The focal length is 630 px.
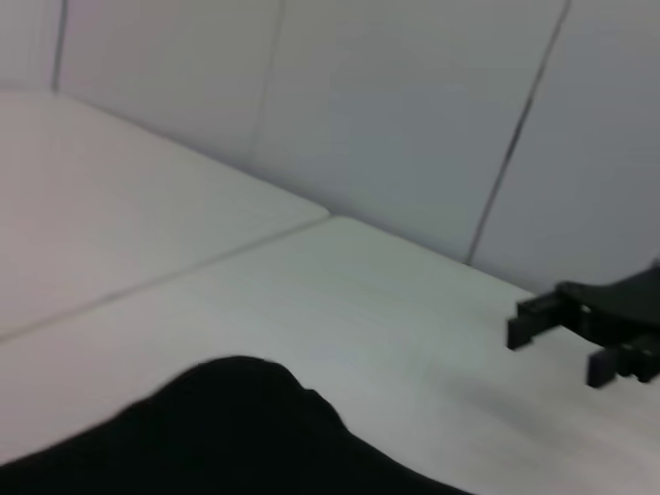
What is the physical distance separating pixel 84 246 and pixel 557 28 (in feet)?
2.019

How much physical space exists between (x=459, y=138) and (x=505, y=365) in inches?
14.34

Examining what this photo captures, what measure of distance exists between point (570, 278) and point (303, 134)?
439 millimetres

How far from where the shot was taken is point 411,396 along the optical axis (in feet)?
1.708

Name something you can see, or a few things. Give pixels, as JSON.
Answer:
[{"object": "shirt", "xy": [238, 434]}]

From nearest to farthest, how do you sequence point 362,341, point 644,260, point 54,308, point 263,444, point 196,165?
point 263,444 → point 54,308 → point 362,341 → point 644,260 → point 196,165

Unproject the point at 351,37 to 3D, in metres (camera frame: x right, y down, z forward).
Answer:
(0.040, -0.307, 0.905)

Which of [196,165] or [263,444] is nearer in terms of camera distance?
[263,444]

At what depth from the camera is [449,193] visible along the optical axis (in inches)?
35.13

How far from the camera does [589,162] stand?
0.808 meters

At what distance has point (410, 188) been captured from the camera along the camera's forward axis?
914mm

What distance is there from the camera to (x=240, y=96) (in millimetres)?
997

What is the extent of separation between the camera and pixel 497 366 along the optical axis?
61.6 centimetres

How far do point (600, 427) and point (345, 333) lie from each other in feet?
0.781

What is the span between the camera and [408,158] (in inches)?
35.65

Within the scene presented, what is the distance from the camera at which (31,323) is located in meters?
0.469

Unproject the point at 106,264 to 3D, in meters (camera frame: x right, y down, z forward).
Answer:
(-0.201, 0.012, 0.587)

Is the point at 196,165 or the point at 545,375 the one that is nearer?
the point at 545,375
